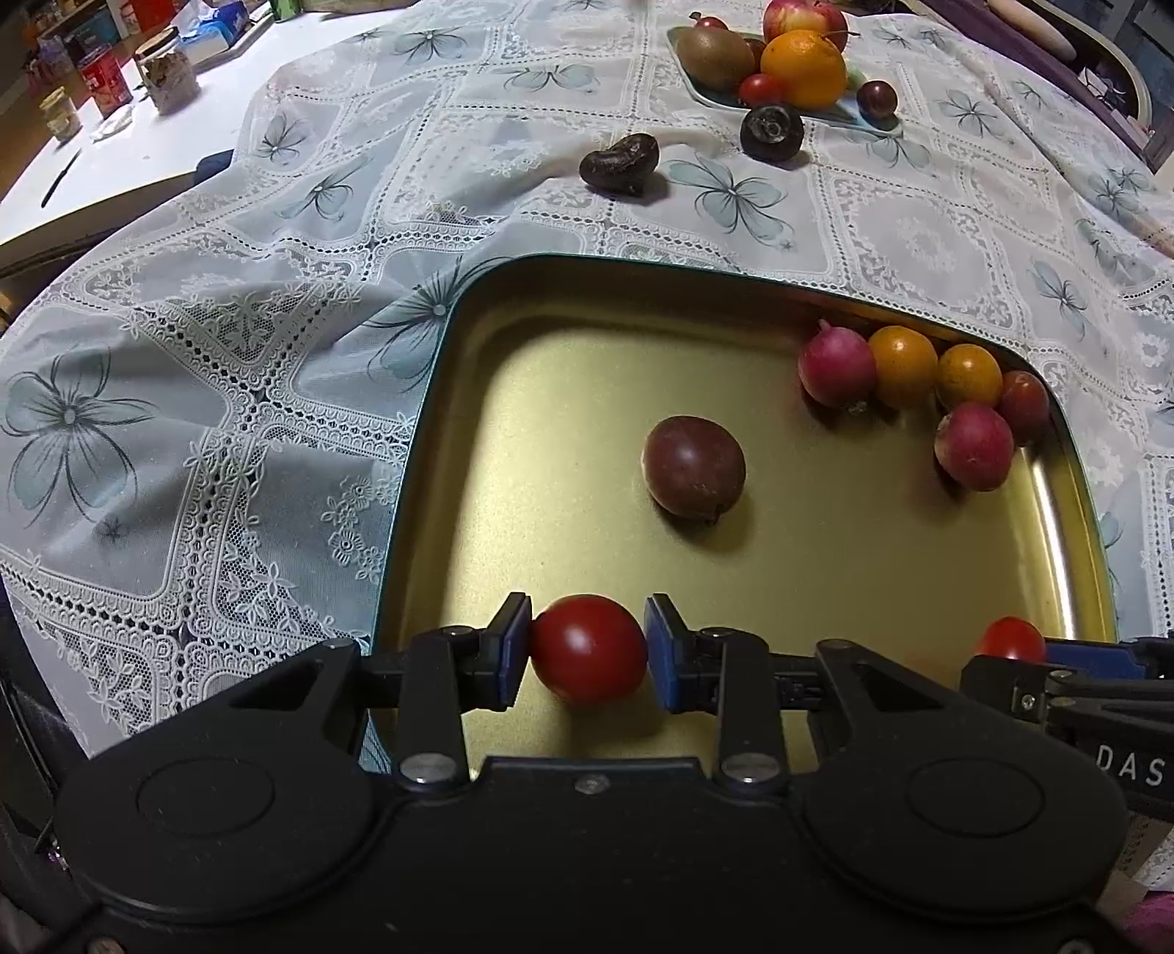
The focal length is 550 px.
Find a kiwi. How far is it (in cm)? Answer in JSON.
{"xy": [715, 57], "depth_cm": 30.7}
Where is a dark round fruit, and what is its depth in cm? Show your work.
Position in the image: (690, 461)
Edge pixels: (641, 458), (745, 478)
Size in pixels = sqrt((745 - 641)**2 + (478 - 458)**2) = 106 px
Actual size ~ 3.9 cm
Depth = focal length * actual size / size in pixels = 550 * 3.9 / 106 = 20.2 cm
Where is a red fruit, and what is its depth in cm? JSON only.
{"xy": [972, 442], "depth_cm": 20.1}
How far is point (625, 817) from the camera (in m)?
0.05
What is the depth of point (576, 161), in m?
0.27
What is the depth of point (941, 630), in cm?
19.9
